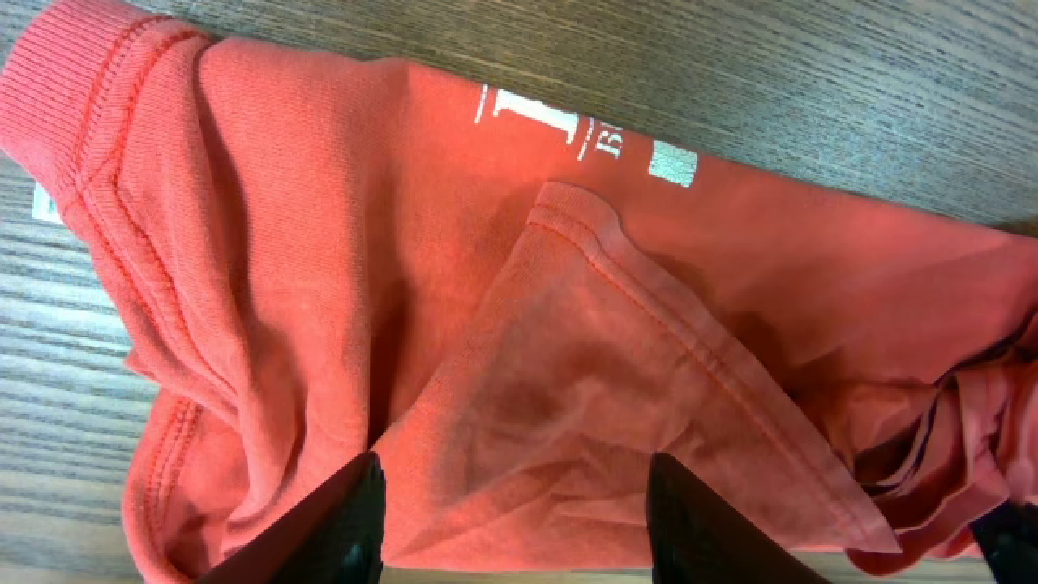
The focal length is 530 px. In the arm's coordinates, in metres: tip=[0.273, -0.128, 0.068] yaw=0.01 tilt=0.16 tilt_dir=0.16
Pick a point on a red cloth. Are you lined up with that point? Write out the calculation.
Red cloth: at (430, 273)
Where the gripper would land: (485, 334)
Gap right in the image ≈ -0.014 m
Gap up in the image ≈ 0.013 m
Image right, in the arm's axes = (cos(yaw), sin(yaw)) = (cos(0.01), sin(0.01)) = (1.000, 0.010)
Image up, in the arm's axes = (-sin(yaw), cos(yaw)) = (-0.010, 1.000)
Move = gap right × image right + gap up × image up = -0.014 × (1.000, 0.010) + 0.013 × (-0.010, 1.000) = (-0.014, 0.013) m
Target = tip + move = (0.273, -0.128) + (-0.014, 0.013) = (0.259, -0.115) m
Distance to move = √((-0.014)² + 0.013²) = 0.019 m
Lined up (within 0.02 m)? 0.019 < 0.02, so yes
